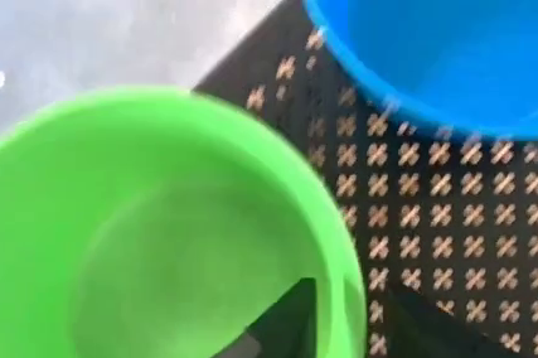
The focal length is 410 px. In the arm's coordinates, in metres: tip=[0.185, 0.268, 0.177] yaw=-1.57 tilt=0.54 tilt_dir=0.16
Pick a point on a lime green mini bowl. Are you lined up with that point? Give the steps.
Lime green mini bowl: pixel (130, 252)
Going straight down, the gripper lands at: (358, 301)
Gap right in the picture ≈ -0.086 m
Gap up in the picture ≈ 0.019 m
Picture right, in the arm's axes = (cos(yaw), sin(yaw)) = (cos(-1.57), sin(-1.57)) = (0.001, -1.000)
Picture up, in the arm's axes = (-sin(yaw), cos(yaw)) = (1.000, 0.001)
Move = gap right * picture right + gap up * picture up = -0.086 * (0.001, -1.000) + 0.019 * (1.000, 0.001) = (0.019, 0.086) m
New position = tip + move = (0.185, 0.268) + (0.019, 0.086) = (0.204, 0.354) m
Length of the move = sqrt(0.019^2 + 0.086^2) = 0.088 m
Lined up (within 0.02 m)? 0.088 >= 0.02, so no
